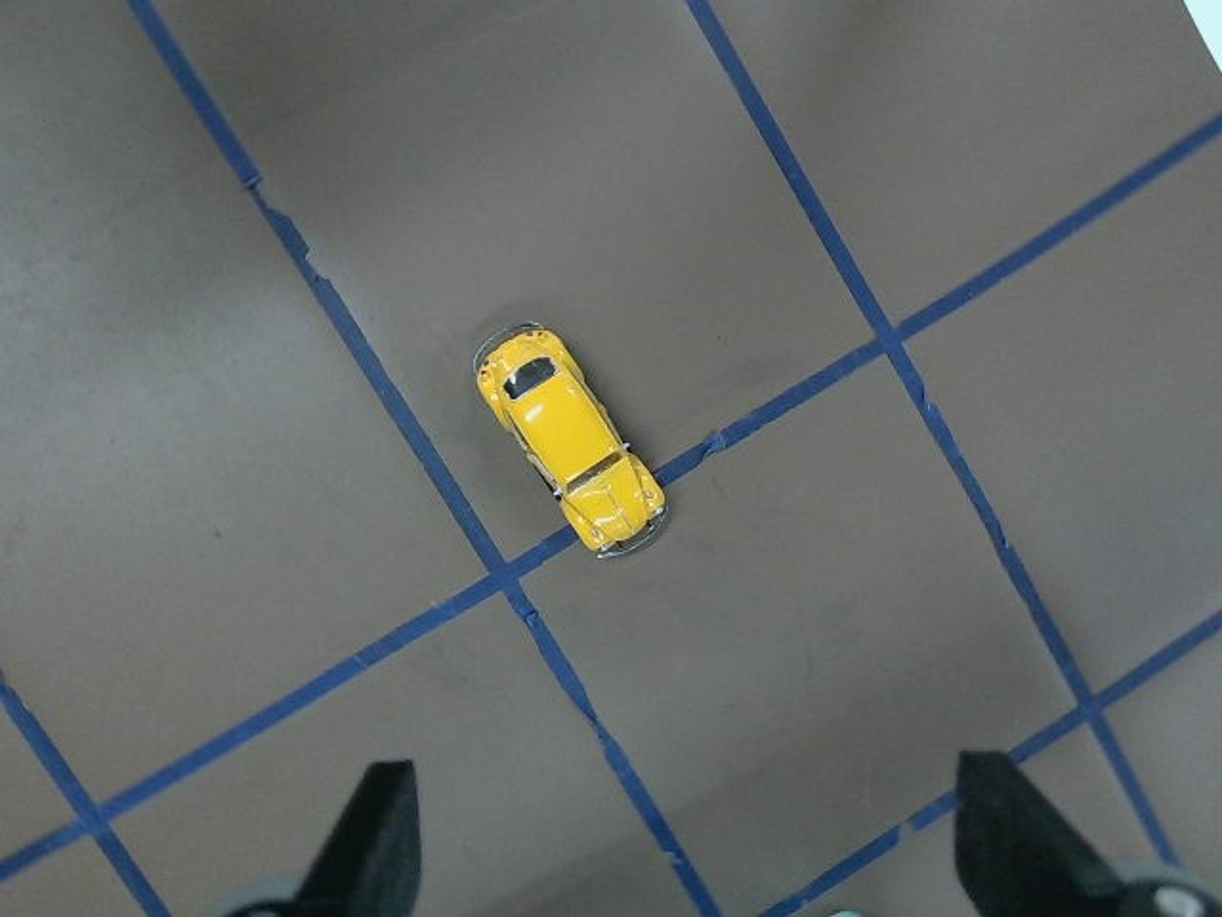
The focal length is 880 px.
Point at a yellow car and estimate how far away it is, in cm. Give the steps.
Pixel: (527, 377)
Endpoints: (532, 464), (605, 414)
Size in the image = √((605 - 532)² + (464 - 414)²) = 88 px
Actual size ≈ 4.3 cm
Distance from the camera = focal length · actual size / size in the image = 880 · 4.3 / 88 = 43.0 cm
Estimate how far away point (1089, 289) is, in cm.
48.1
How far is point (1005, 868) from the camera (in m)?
0.13
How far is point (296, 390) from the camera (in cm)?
44.5
